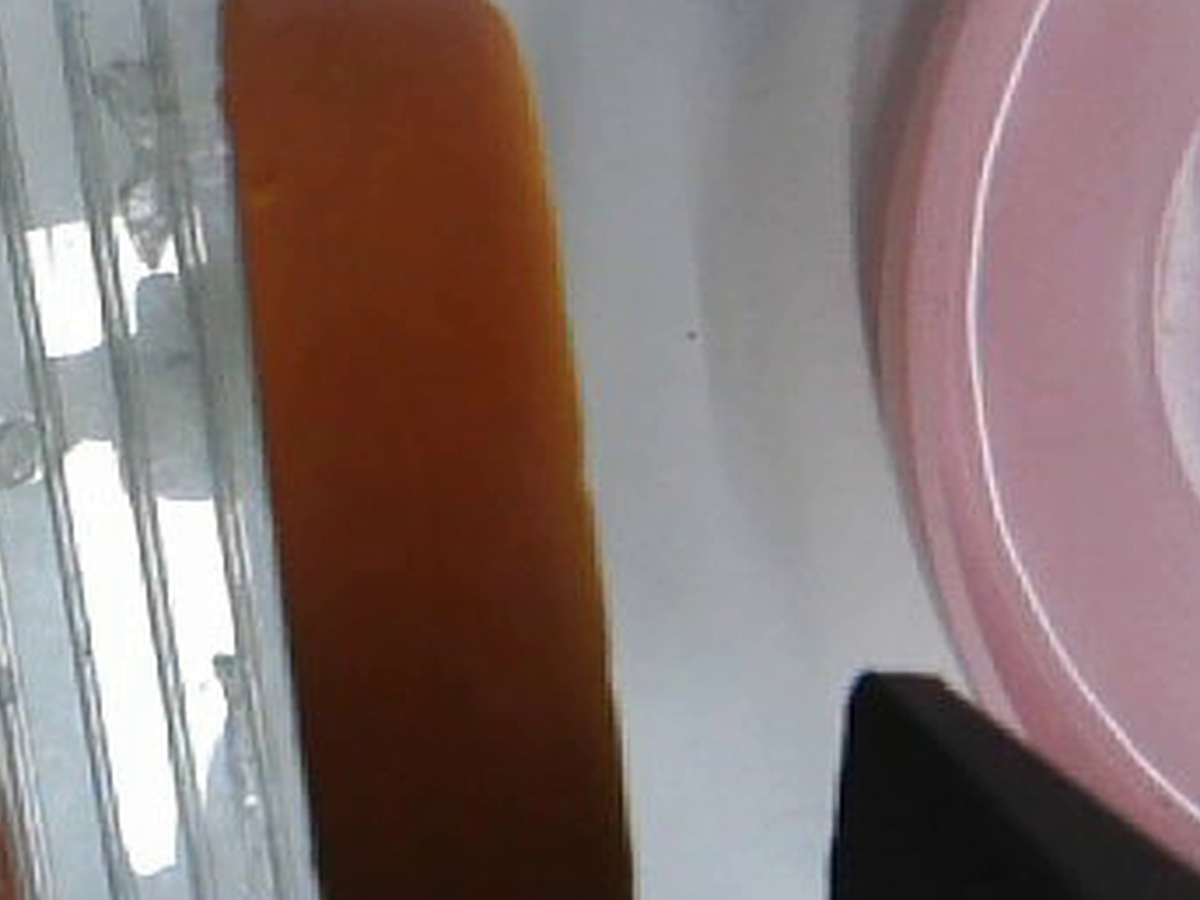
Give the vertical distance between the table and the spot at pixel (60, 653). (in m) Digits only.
0.000
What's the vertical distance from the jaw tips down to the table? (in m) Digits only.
0.115
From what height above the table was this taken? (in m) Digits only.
0.231
